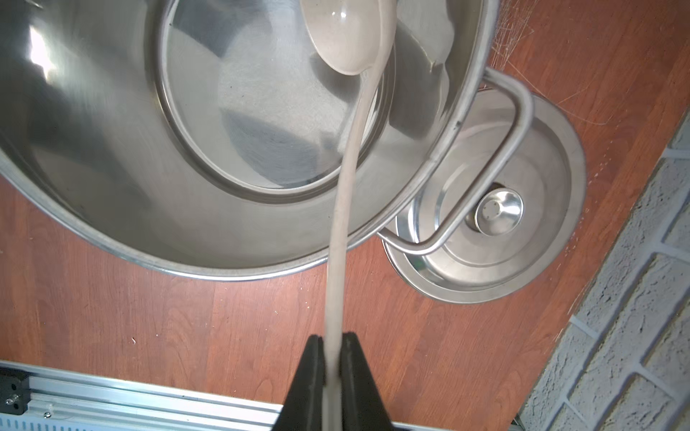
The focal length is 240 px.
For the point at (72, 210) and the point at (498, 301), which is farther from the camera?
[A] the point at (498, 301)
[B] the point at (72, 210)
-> A
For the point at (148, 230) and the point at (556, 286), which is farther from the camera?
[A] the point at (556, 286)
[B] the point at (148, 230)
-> A
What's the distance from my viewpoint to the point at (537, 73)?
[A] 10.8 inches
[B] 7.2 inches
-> A
